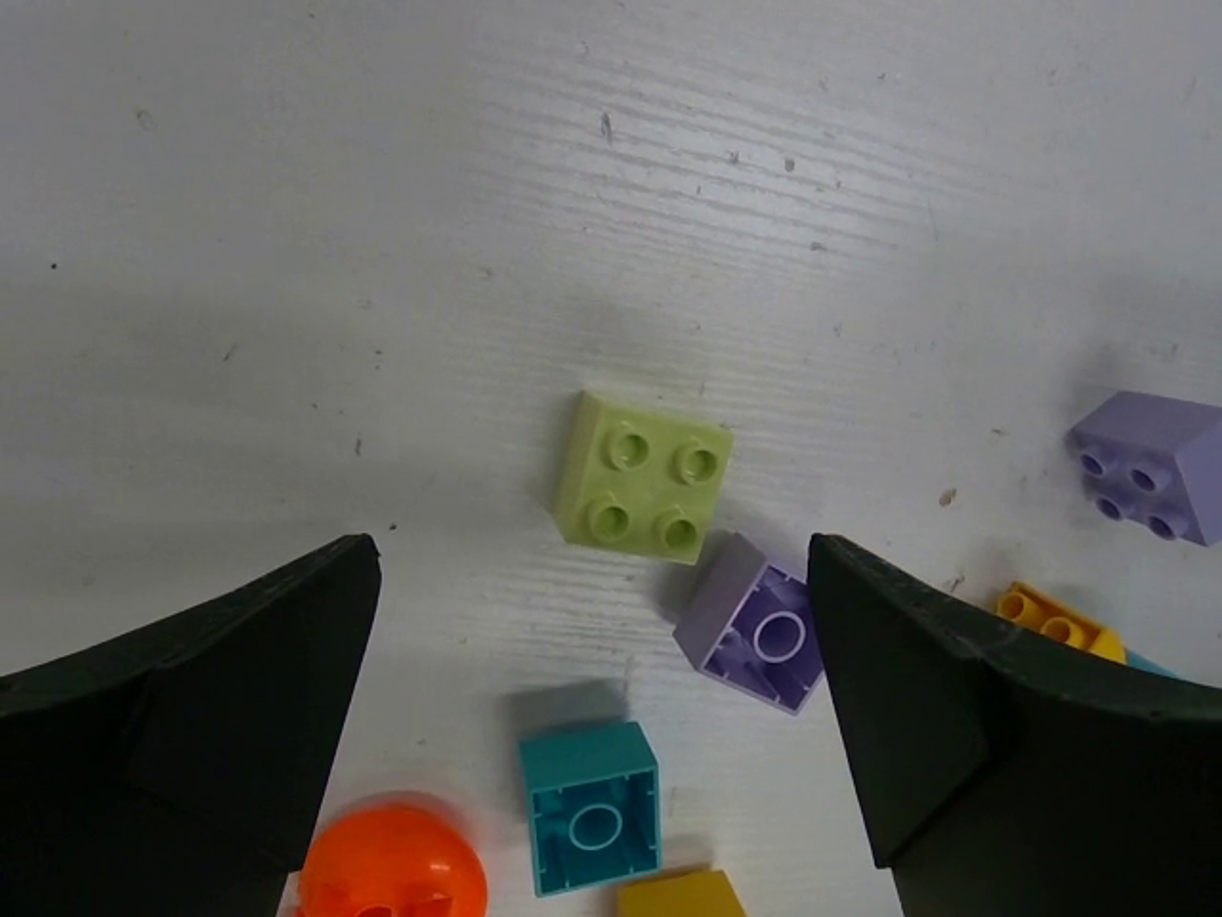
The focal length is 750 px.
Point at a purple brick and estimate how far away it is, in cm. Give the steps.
Pixel: (1148, 449)
Opposite edges: (1145, 394), (1145, 524)
Size in the image = 524 - 394 = 130 px
Real size ≈ 3.5 cm
Distance from the camera = focal length · real size / size in the image = 750 · 3.5 / 130 = 20.2 cm
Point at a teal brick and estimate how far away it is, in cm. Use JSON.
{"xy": [592, 778], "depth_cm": 17.3}
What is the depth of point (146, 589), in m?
0.161
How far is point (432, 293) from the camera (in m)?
0.160
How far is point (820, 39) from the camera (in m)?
0.166
